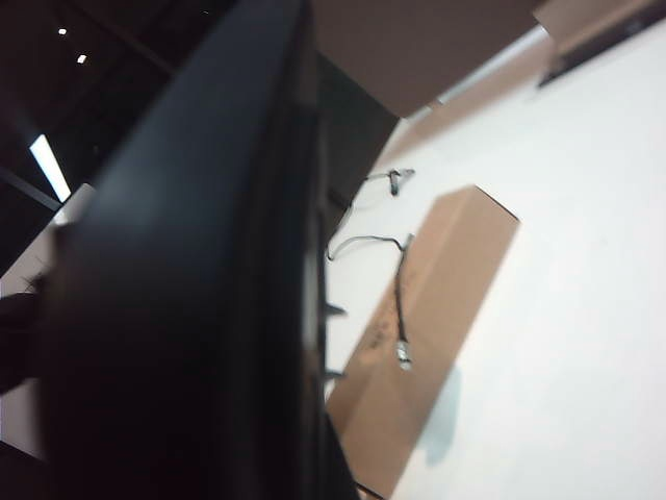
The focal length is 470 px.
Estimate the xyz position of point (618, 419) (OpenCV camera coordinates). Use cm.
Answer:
(16.5, 10.1, 28.1)

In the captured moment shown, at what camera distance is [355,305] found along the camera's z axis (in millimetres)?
719

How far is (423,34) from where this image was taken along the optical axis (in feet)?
2.67

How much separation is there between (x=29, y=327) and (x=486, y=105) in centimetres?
67.9

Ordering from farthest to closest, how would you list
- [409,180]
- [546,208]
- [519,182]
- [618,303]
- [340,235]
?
[340,235] > [409,180] > [519,182] > [546,208] > [618,303]

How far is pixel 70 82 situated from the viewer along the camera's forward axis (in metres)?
3.20

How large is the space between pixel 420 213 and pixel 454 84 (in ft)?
1.04

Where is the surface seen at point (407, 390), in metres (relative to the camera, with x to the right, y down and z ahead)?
(0.061, 0.126, 0.421)

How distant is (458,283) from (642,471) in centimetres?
22.2

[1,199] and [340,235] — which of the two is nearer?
[340,235]

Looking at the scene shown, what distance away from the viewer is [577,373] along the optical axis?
0.32 meters

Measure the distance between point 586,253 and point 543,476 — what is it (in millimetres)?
176

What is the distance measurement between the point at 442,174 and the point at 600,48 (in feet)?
0.85

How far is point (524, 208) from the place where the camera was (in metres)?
0.49

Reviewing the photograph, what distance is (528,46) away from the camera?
0.75 metres

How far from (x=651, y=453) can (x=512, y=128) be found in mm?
464

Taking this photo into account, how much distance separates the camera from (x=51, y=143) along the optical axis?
3.18m

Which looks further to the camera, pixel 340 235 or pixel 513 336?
pixel 340 235

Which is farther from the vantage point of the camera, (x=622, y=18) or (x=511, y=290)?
(x=622, y=18)

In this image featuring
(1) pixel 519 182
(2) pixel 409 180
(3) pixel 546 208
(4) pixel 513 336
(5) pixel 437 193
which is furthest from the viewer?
(2) pixel 409 180

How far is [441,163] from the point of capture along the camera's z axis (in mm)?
769

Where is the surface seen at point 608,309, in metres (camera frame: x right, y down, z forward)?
(0.188, 0.043, 0.333)

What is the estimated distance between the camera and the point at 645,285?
12.55 inches
